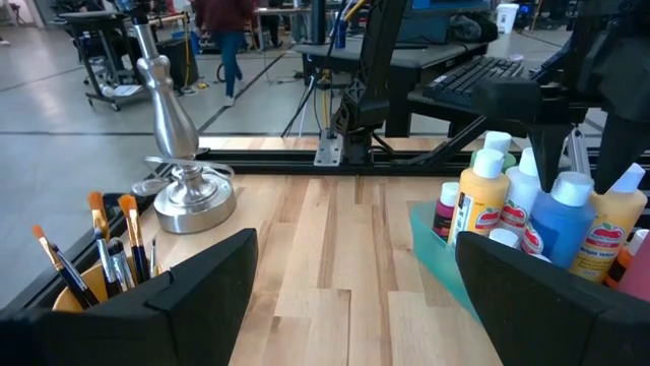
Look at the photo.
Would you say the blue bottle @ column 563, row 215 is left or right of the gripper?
Right
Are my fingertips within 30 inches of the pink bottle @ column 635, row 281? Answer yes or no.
Yes
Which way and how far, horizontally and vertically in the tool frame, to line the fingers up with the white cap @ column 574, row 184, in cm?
21.1 centimetres right / 4.3 centimetres down
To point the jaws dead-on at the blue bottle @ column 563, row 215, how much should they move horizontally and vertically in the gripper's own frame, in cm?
20.5 centimetres right / 7.1 centimetres down
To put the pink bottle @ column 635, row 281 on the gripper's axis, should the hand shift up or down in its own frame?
Down
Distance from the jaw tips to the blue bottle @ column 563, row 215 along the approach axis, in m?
About 0.176 metres
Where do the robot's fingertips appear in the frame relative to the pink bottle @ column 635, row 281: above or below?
Above
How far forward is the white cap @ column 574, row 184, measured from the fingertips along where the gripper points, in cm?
About 18.0 centimetres
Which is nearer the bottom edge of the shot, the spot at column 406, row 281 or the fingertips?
The spot at column 406, row 281
